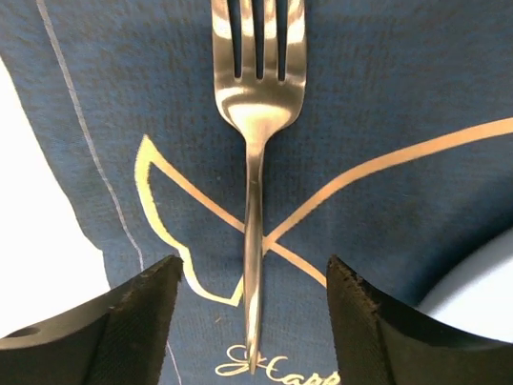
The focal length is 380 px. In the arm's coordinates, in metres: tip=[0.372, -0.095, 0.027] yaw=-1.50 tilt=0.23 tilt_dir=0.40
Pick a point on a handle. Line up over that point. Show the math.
Handle: pixel (253, 224)
Going straight down, the gripper lands at: (251, 252)
Offset right in the image ≈ 0.001 m
Offset up in the image ≈ 0.015 m
Image right, in the arm's axes = (cos(yaw), sin(yaw)) = (cos(-1.50), sin(-1.50)) = (0.071, -0.997)
Image up, in the arm's axes = (-sin(yaw), cos(yaw)) = (0.997, 0.071)
Move = offset right × image right + offset up × image up = 0.001 × (0.071, -0.997) + 0.015 × (0.997, 0.071) = (0.015, 0.000) m
Goal = tip + move = (0.372, -0.095) + (0.015, 0.000) = (0.387, -0.095) m
Length of the move = √(0.015² + 0.000²) = 0.015 m
Lined up already (within 0.02 m)? 0.015 < 0.02, so yes
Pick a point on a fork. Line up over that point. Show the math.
Fork: pixel (259, 106)
Going straight down, the gripper lands at: (251, 252)
Offset right in the image ≈ 0.004 m
Offset up in the image ≈ 0.063 m
Image right, in the arm's axes = (cos(yaw), sin(yaw)) = (cos(-1.50), sin(-1.50)) = (0.071, -0.997)
Image up, in the arm's axes = (-sin(yaw), cos(yaw)) = (0.997, 0.071)
Move = offset right × image right + offset up × image up = 0.004 × (0.071, -0.997) + 0.063 × (0.997, 0.071) = (0.063, 0.000) m
Goal = tip + move = (0.372, -0.095) + (0.063, 0.000) = (0.435, -0.095) m
Length of the move = √(0.063² + 0.000²) = 0.063 m
Lined up already (within 0.02 m)? 0.063 ≥ 0.02, so no
